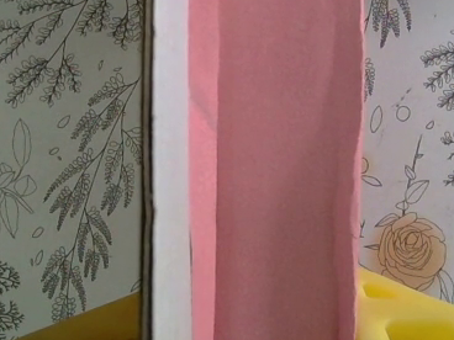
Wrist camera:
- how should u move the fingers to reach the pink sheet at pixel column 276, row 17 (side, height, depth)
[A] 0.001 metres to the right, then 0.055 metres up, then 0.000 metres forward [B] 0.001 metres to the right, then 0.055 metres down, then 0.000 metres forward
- A
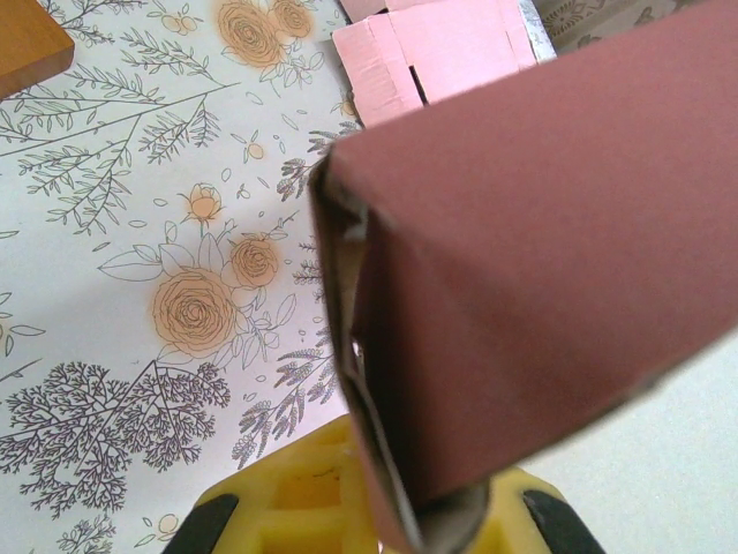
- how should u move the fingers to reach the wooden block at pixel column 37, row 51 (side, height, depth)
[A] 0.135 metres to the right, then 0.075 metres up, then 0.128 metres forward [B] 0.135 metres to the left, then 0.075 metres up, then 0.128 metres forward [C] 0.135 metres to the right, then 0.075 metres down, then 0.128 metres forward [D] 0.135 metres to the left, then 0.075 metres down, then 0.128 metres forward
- B
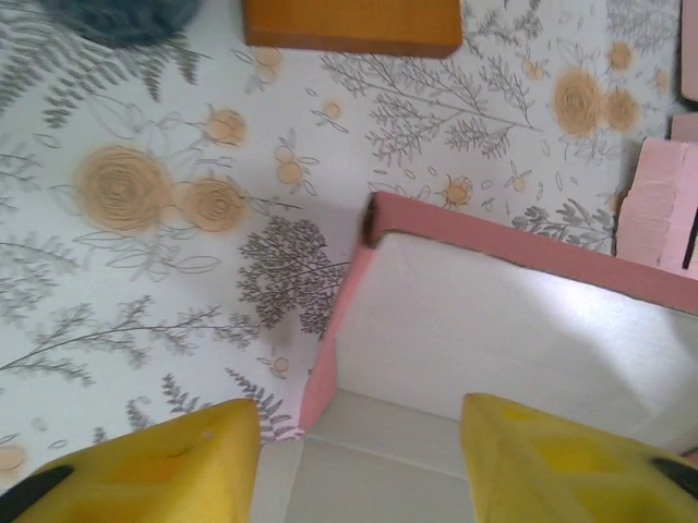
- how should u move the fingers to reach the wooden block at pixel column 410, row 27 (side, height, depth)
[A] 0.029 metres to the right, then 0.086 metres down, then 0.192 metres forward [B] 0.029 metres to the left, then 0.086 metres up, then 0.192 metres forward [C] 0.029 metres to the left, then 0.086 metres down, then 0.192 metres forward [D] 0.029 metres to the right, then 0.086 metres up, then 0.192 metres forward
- D
